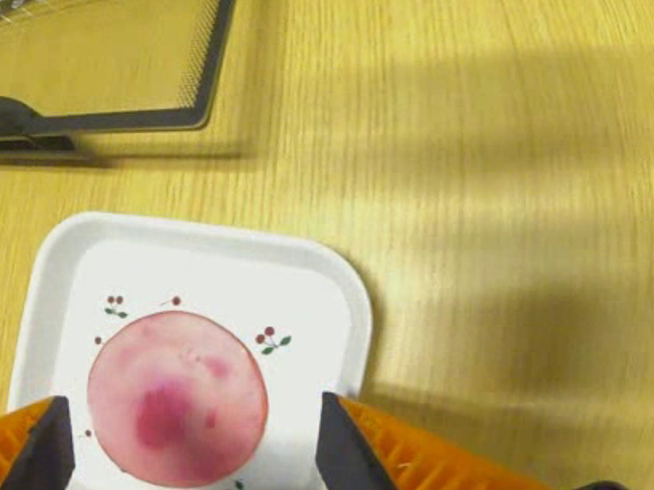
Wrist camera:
Question: Which is closer: the round wooden table @ (606,90), point (31,391)? Format: JSON
Answer: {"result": "round wooden table @ (606,90)"}

Question: depth of point (96,112)
I need it in mm. Format: JSON
Answer: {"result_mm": 187}

Question: between point (484,223) and point (79,303) which is further from camera
Format: JSON
Answer: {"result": "point (79,303)"}

Question: Range to point (161,61)? I need it in mm. Format: JSON
Answer: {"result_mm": 185}

Question: What distance is point (581,370) from the camera at? I need it in mm. Format: JSON
Answer: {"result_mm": 180}

